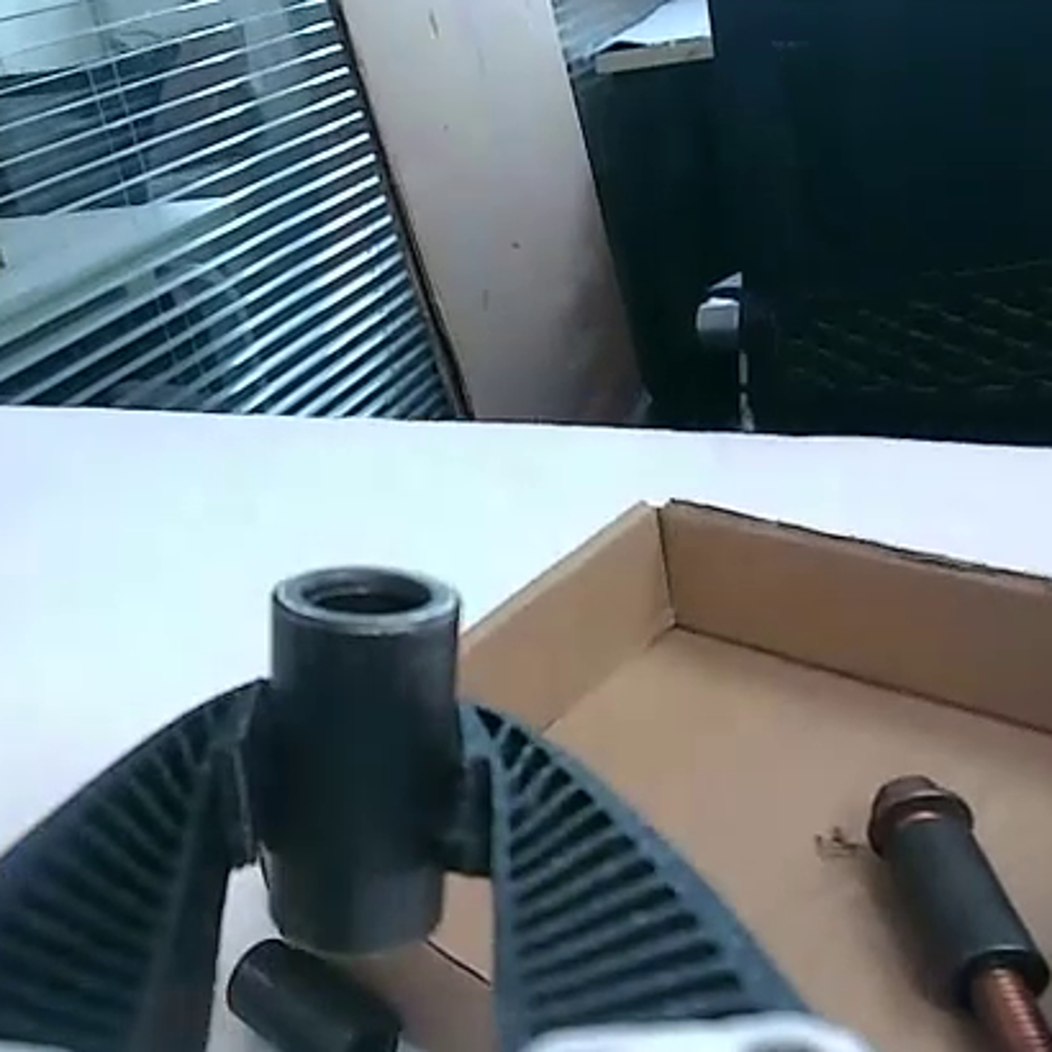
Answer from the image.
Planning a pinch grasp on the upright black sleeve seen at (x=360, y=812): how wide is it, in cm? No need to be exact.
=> In reality, the upright black sleeve seen at (x=360, y=812) is 2cm wide.
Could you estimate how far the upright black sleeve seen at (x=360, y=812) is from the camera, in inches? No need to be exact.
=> The camera is separated from the upright black sleeve seen at (x=360, y=812) by 4in.
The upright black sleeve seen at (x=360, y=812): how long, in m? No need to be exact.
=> Measured along its longest side, the upright black sleeve seen at (x=360, y=812) is about 0.04m.
